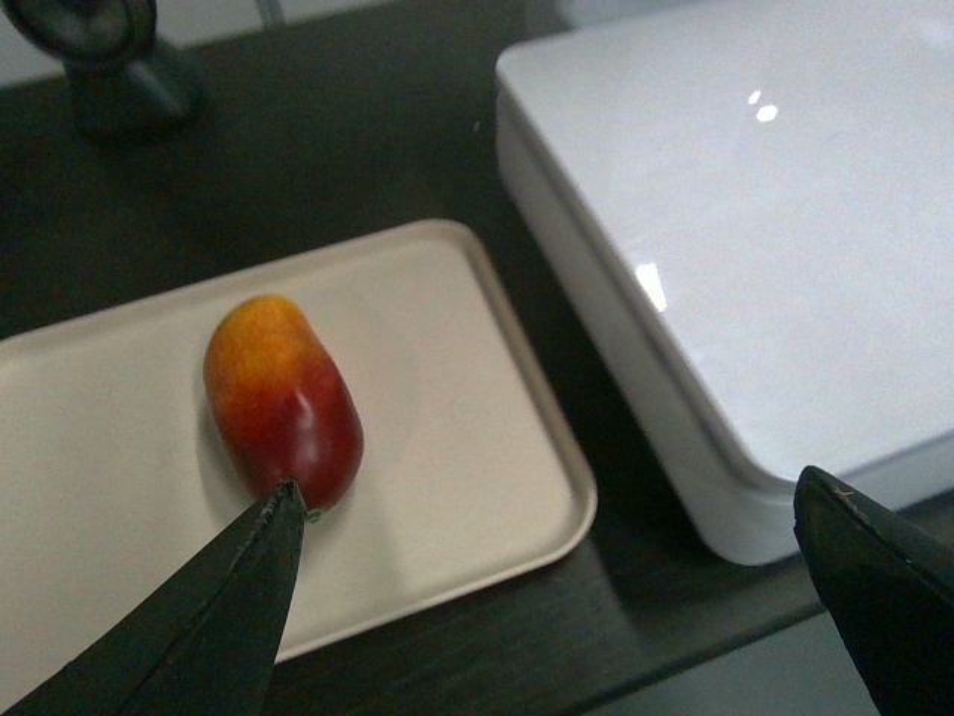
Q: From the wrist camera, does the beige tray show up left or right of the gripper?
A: Left, judging by the image.
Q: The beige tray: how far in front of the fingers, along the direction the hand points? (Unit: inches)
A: 5.3 inches.
